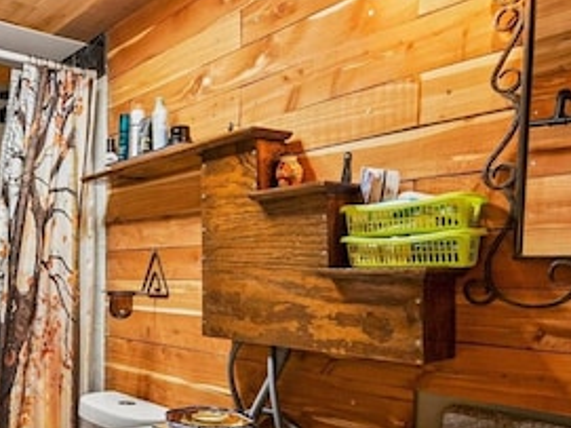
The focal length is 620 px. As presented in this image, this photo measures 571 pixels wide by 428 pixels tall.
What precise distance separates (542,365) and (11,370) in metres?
1.72

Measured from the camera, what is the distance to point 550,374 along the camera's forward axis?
4.08 ft

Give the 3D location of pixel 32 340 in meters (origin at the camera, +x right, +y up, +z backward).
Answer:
(-0.95, -0.47, -2.16)

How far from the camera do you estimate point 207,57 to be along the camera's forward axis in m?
2.03

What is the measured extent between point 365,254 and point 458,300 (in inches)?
8.1

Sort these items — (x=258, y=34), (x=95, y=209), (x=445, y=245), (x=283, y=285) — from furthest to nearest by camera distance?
(x=95, y=209)
(x=258, y=34)
(x=283, y=285)
(x=445, y=245)

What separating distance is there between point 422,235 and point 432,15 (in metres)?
0.51

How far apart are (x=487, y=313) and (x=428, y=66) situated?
534 millimetres

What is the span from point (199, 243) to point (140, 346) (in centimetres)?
51

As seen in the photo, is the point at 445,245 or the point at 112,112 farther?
the point at 112,112

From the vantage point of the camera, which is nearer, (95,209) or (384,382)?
(384,382)

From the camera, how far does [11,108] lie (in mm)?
2311

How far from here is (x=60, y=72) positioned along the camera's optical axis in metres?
2.35

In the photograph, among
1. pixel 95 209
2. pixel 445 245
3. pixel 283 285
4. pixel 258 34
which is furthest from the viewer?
pixel 95 209

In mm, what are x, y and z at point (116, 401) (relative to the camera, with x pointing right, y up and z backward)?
(-596, -668, -2086)

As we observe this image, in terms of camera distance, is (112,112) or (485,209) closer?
(485,209)

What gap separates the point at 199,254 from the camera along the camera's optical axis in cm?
199

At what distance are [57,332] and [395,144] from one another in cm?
143

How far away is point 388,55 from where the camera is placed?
1.55 metres

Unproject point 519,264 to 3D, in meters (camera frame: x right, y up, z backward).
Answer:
(0.42, -0.10, -1.30)

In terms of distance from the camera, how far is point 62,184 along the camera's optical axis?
2296mm

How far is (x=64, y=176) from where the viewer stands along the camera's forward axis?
230 cm

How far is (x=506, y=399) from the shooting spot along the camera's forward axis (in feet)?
4.21
